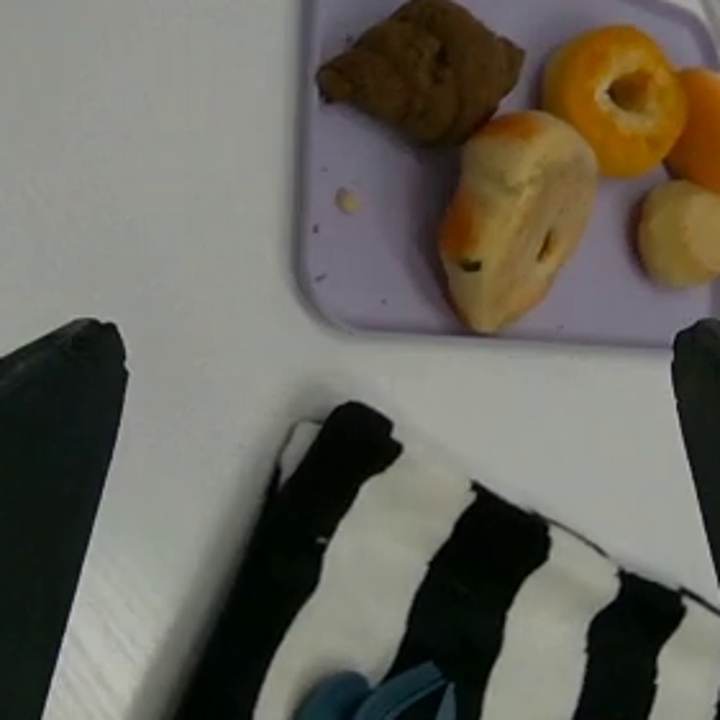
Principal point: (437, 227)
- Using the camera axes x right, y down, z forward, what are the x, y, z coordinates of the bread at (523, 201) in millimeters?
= (39, -12, 454)
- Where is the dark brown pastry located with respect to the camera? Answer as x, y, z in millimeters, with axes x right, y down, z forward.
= (-2, -72, 467)
